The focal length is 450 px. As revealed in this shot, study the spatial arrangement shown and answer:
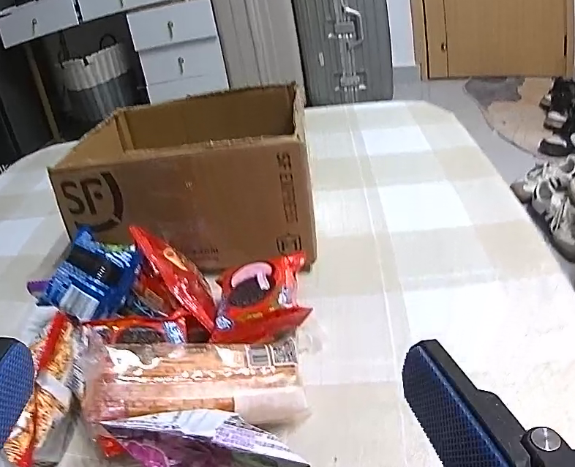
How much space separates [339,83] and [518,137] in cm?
81.6

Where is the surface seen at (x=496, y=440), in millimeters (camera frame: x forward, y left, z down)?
(71, -40, 38)

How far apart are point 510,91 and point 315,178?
6.905 feet

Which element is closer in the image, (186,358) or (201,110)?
(186,358)

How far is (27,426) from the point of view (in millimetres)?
202

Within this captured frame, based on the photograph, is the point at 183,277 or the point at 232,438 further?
the point at 183,277

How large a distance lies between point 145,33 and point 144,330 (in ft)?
6.43

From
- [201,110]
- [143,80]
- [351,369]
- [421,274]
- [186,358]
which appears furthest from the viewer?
[143,80]

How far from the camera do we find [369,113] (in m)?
0.66

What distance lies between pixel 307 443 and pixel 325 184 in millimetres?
308

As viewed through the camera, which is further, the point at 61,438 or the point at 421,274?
the point at 421,274

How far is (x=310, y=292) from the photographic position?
0.36m

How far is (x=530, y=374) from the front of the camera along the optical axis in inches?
10.35

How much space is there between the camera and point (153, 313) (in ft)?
1.02

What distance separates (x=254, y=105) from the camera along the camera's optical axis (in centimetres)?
46.8

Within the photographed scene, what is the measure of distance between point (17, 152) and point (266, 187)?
2422mm

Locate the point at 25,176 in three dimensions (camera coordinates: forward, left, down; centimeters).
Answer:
(65.8, 43.5, -9.4)

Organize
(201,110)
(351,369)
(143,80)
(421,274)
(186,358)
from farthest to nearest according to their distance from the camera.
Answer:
(143,80)
(201,110)
(421,274)
(351,369)
(186,358)

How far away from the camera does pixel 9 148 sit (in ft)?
7.10

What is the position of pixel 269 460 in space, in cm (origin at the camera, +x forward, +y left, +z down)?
(17.4, 0.5, 9.6)

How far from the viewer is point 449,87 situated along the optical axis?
2281 millimetres

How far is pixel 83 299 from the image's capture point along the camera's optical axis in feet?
0.89

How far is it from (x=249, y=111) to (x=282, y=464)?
0.38 meters
